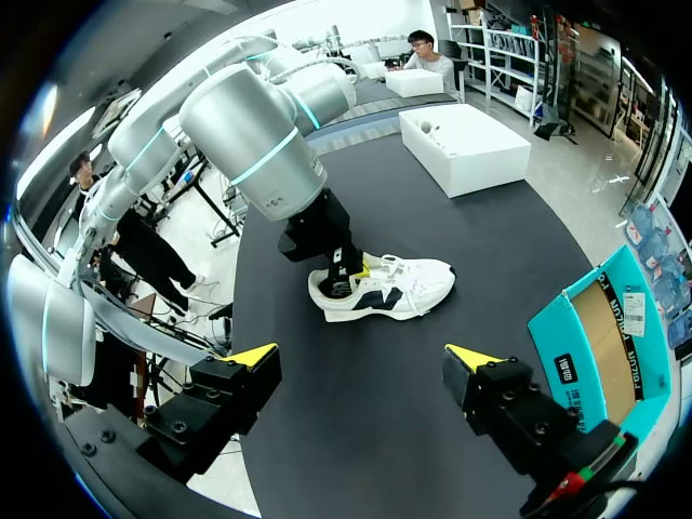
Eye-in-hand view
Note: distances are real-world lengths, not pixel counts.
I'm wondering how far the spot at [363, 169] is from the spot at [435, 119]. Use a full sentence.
The distance separating the spot at [435, 119] and the spot at [363, 169] is roughly 13 in.
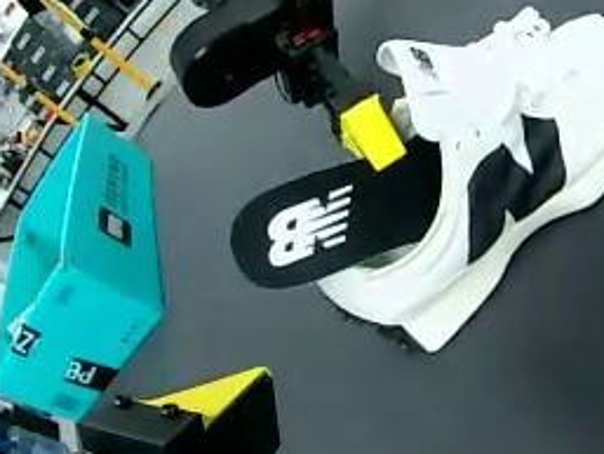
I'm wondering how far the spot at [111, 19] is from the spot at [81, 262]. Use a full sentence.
The distance separating the spot at [81, 262] and the spot at [111, 19] is roughly 98 in.
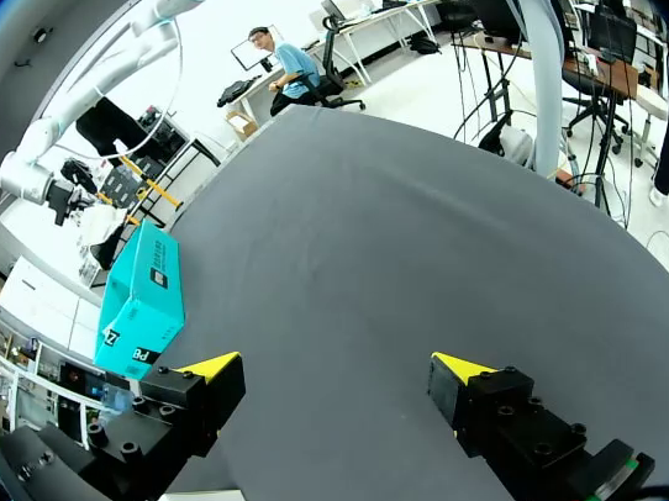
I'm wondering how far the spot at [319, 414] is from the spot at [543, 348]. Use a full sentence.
The distance separating the spot at [543, 348] and the spot at [319, 414] is roughly 11 in.
